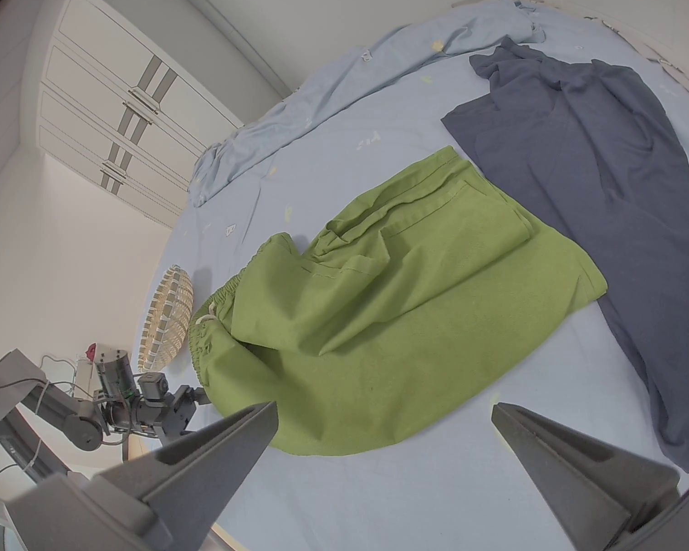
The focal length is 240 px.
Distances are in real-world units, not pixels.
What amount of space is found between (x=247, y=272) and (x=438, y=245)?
248mm

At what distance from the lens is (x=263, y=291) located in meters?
0.26

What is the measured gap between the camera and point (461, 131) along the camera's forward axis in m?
0.29

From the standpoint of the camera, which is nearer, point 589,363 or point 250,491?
point 589,363

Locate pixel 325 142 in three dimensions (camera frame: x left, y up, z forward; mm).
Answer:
(48, 299, 502)

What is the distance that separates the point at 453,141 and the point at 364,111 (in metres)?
0.28

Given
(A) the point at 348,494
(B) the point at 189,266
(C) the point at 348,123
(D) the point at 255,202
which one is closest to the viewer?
(A) the point at 348,494

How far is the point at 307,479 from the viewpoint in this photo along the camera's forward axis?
0.679 feet

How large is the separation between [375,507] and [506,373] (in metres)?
0.17

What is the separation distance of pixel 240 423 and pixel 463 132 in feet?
1.27

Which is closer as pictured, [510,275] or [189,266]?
[510,275]

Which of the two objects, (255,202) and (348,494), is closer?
(348,494)

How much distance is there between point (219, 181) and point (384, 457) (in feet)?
3.27

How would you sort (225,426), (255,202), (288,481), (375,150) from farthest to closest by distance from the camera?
(255,202) > (375,150) > (288,481) > (225,426)

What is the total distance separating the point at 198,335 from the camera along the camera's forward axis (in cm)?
32.2

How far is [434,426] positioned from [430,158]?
1.031 ft

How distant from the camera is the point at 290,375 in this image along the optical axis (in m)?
0.27

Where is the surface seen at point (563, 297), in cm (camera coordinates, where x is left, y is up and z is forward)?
(-17.0, -1.4, 13.6)

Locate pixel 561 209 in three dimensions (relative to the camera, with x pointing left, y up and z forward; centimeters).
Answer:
(-20.0, 6.7, 16.2)

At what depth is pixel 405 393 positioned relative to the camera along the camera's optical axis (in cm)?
18.8

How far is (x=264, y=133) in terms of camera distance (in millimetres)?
706

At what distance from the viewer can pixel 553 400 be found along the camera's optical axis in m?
0.12

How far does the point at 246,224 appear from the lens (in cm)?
53.9
